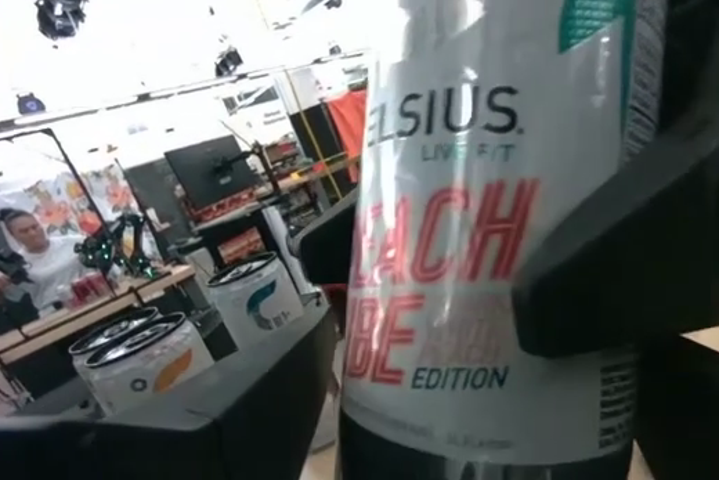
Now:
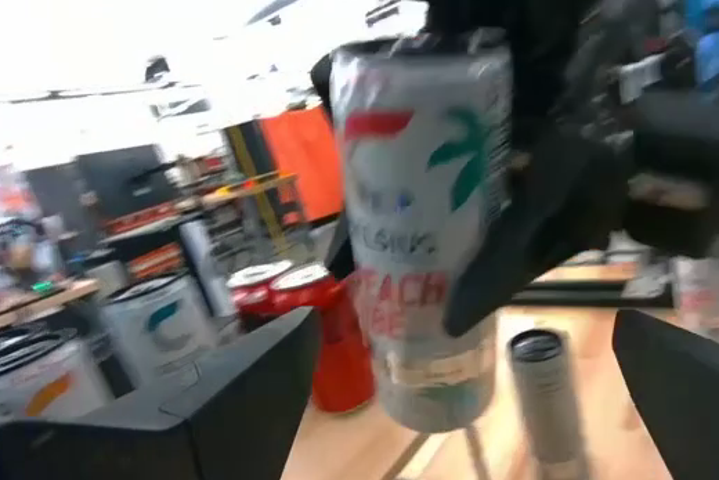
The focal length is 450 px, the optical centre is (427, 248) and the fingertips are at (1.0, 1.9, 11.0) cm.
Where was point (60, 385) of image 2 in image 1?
[182, 362]
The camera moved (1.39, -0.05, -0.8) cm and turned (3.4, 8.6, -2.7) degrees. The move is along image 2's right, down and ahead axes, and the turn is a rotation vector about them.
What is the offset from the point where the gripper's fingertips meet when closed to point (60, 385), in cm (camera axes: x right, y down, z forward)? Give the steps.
Same point in image 1: (182, 362)
Lens distortion: small, but there's too little parallax to triangulate reliably
Estimated depth ≈ 22.8 cm
Right of the camera ≈ -18.9 cm
Down from the camera ≈ 7.0 cm
Offset = (right, down, depth) − fingertips = (-18.9, 7.0, 22.8) − (1.0, 1.9, 11.0) = (-19.9, 5.1, 11.8) cm
Is that point where the fingertips would close? no
